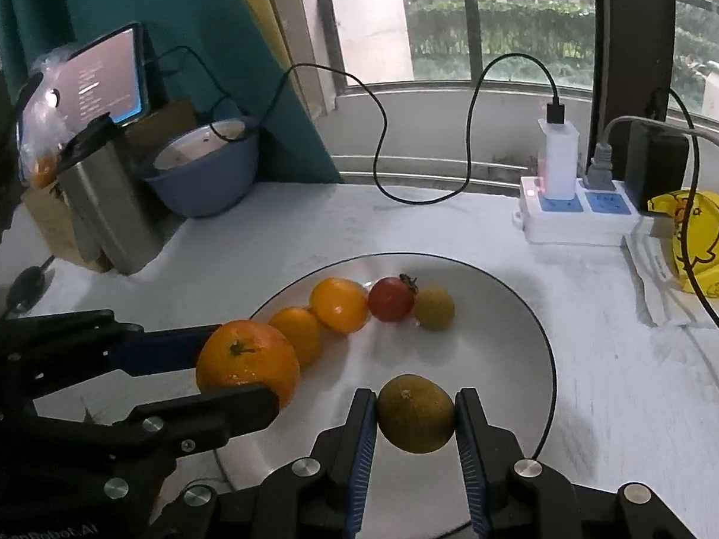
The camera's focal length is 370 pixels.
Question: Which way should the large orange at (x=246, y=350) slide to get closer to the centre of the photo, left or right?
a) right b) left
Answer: a) right

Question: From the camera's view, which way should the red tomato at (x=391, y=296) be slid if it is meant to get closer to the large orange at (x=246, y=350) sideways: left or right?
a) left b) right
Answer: a) left

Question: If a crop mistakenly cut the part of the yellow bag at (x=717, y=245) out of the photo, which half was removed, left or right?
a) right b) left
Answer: a) right

